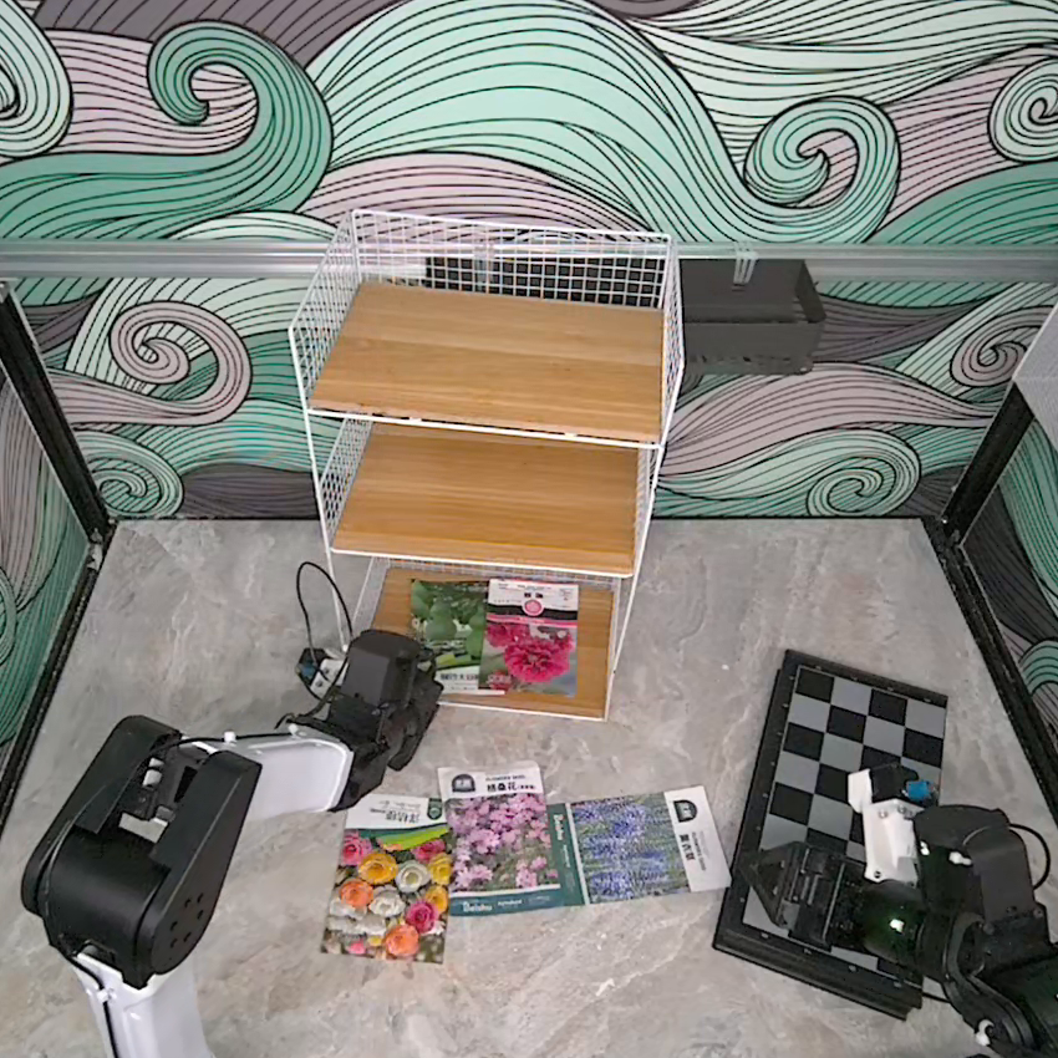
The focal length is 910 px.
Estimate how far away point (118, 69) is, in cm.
84.1
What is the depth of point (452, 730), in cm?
102.8
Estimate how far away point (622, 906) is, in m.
0.89
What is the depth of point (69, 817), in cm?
52.0
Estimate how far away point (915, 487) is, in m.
1.25
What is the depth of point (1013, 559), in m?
1.16
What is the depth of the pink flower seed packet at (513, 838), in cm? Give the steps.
Real span ~ 15.8 cm
Opposite edges: (506, 763), (520, 913)
Apparent span = sqrt((520 - 506)**2 + (913 - 763)**2) = 151 px
Distance = focal length * real span / apparent span = 910 * 15.8 / 151 = 95.2 cm
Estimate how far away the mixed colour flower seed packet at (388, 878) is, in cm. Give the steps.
Real span ~ 11.8 cm
Opposite edges: (329, 876), (448, 880)
Apparent span = sqrt((448 - 329)**2 + (880 - 876)**2) = 119 px
Distance = focal length * real span / apparent span = 910 * 11.8 / 119 = 90.2 cm
